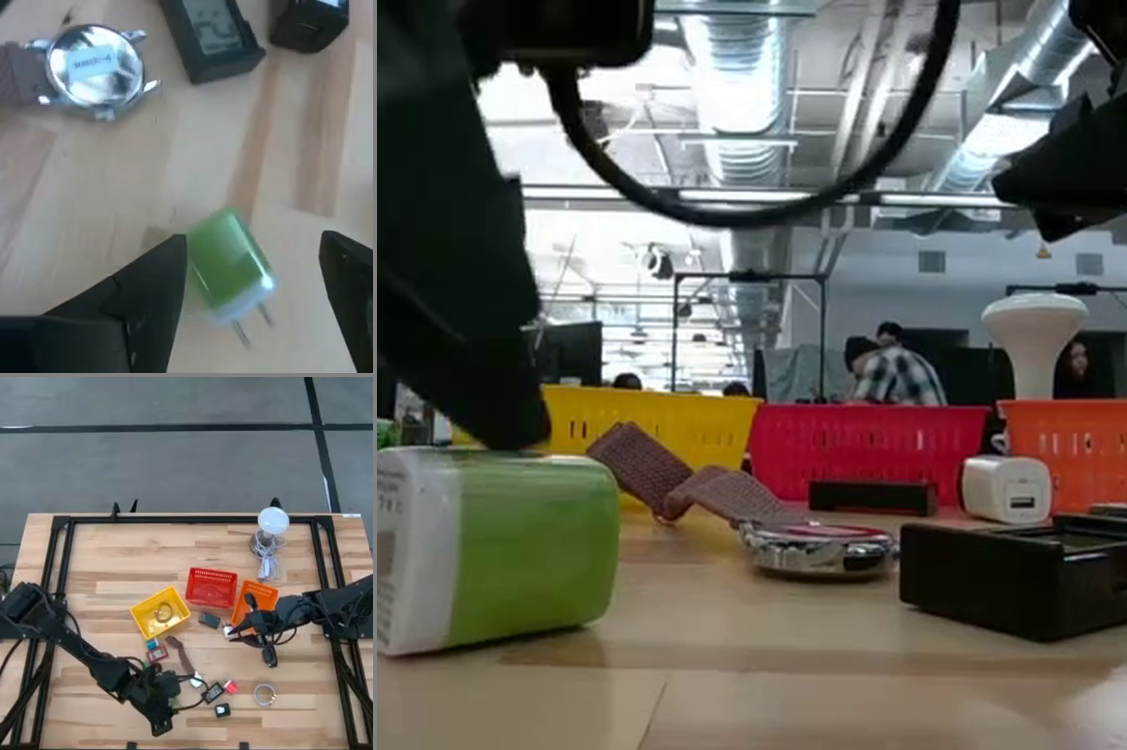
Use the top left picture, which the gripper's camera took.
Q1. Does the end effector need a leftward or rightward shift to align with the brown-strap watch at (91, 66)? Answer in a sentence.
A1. In the photo, the brown-strap watch at (91, 66) is found to the left of the gripper.

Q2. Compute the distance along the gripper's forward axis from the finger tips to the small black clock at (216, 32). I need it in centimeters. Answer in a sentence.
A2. To be level with the small black clock at (216, 32), the gripper must still advance 6.9 centimeters.

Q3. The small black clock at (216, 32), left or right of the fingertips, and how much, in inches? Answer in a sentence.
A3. Measured sideways from the fingers, the position of the small black clock at (216, 32) is 0.6 inches left.

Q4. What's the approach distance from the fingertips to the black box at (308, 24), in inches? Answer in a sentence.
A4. Measured along the approach axis, the fingertips are short of the black box at (308, 24) by 3.0 inches.

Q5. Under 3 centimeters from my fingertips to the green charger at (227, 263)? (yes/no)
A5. yes

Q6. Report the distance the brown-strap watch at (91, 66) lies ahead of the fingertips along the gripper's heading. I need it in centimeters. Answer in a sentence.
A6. Looking down the gripper's axis, the fingertips are behind the brown-strap watch at (91, 66) by 4.1 centimeters.

